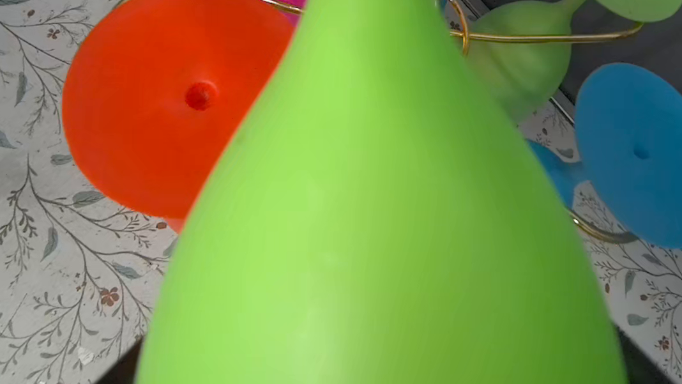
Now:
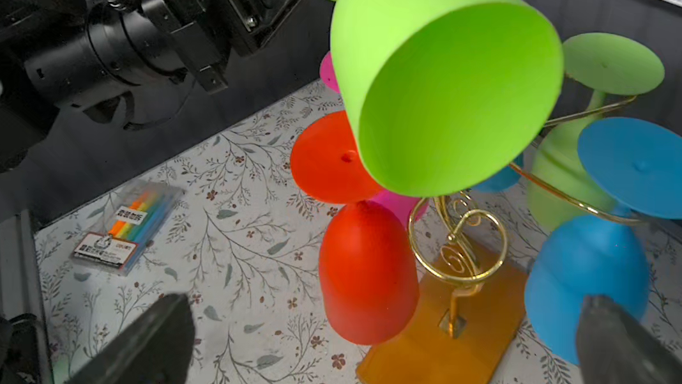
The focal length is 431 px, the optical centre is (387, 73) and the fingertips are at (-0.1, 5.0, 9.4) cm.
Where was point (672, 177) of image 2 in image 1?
[673, 179]
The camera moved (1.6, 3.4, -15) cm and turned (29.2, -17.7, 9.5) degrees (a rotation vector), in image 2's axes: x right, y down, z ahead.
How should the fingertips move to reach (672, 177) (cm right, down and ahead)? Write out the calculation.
Same point in image 1: (673, 179)
Lens distortion: small
Without the rotation = (673, 179) rotated by (-29.2, 17.7, -9.5) degrees = (1165, 481)
Parallax in x = 1165 - 672 = 493 px
Pixels from centre = 1165 - 387 = 778 px
Depth = (focal length * move right - pixels from centre * move ahead) / parallax = (431 * 1.6 - 778 * (-15)) / 493 = (689.6 - (-11670)) / 493 = 12359.6 / 493 = 25.1 cm
Right of the camera: about 16.7 cm
Down from the camera: about 5.7 cm
From the fingertips = (right, down, depth) - fingertips = (16.7, 5.7, 25.1) - (-0.1, 5.0, 9.4) = (16.8, 0.7, 15.7) cm
Is that point where the fingertips would close? no
